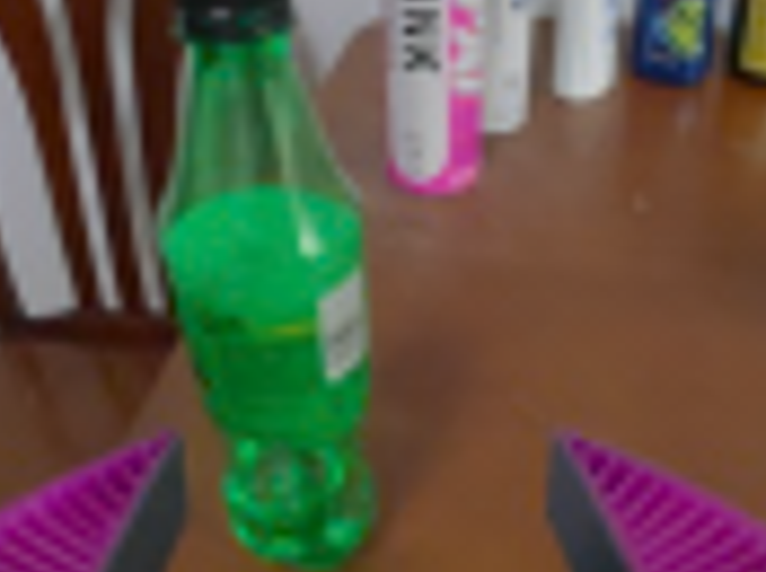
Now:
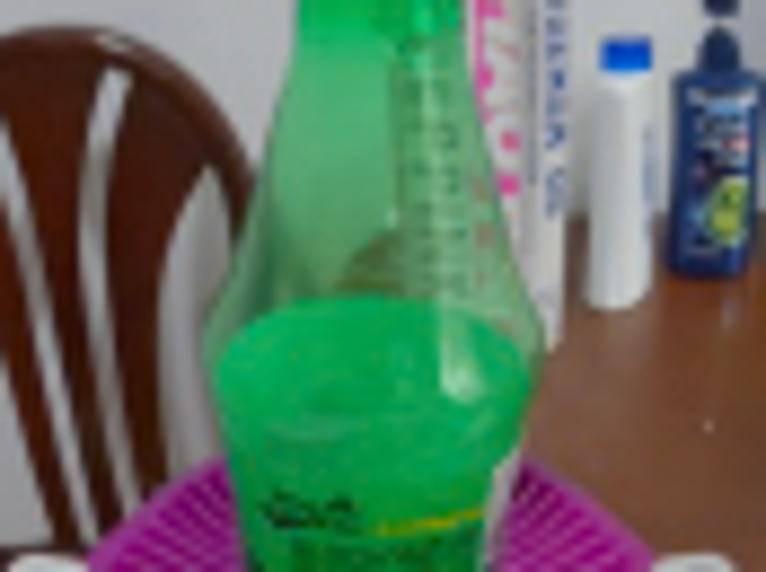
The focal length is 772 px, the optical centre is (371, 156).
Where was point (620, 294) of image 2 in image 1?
[584, 87]
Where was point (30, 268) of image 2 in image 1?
[64, 56]
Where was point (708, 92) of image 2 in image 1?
out of view
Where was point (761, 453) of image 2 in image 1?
[682, 234]
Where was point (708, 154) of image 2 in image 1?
out of view
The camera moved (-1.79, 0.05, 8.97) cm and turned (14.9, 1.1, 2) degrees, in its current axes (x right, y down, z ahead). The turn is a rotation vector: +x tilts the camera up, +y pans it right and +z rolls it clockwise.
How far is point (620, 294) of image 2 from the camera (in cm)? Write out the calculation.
Match in image 1: (584, 87)
Lens distortion: too large to triangulate
Depth ~ 57.9 cm
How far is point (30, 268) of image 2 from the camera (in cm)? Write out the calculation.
Match in image 1: (64, 56)
Lens distortion: too large to triangulate
Depth ~ 72.9 cm
